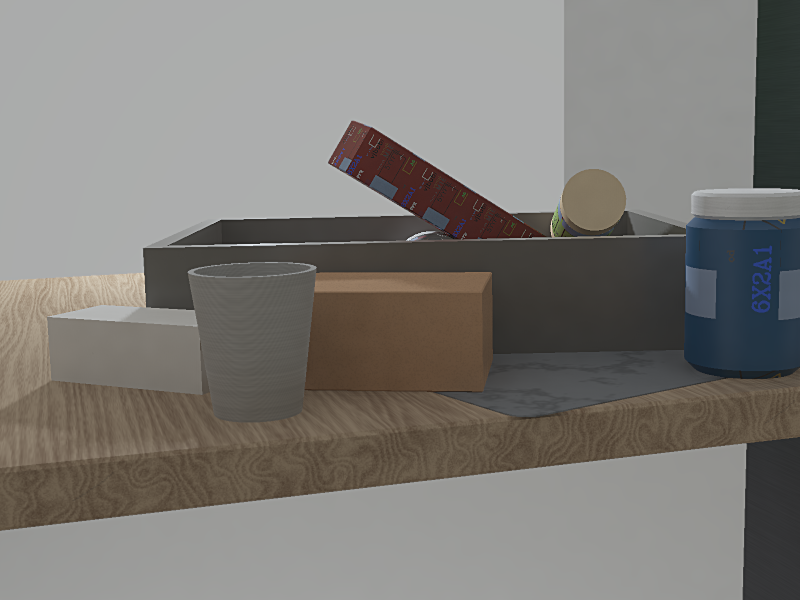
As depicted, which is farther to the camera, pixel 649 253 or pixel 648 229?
pixel 648 229

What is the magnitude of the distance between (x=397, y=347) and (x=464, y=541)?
2.032m

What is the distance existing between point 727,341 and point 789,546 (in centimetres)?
91.4

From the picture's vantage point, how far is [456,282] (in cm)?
64.5

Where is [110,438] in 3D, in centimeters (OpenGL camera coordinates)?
(-14.2, -6.8, -53.8)

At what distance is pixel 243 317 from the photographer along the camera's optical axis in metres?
0.547

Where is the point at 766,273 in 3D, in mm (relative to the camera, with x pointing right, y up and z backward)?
(206, 15, -618)

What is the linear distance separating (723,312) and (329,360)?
22.7cm

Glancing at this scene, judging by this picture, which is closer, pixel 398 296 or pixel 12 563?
pixel 398 296

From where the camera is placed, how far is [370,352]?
62.0cm

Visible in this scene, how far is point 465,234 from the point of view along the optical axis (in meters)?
0.851

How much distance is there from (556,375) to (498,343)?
0.245 ft

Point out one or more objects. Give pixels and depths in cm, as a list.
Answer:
- box [401, 332]: 61.5 cm
- block [128, 348]: 64.5 cm

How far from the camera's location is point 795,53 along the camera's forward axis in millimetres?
1358

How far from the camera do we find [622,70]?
547.1 cm

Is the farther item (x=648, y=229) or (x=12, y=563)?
(x=12, y=563)

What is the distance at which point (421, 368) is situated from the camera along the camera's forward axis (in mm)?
617

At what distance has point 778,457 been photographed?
1.442m
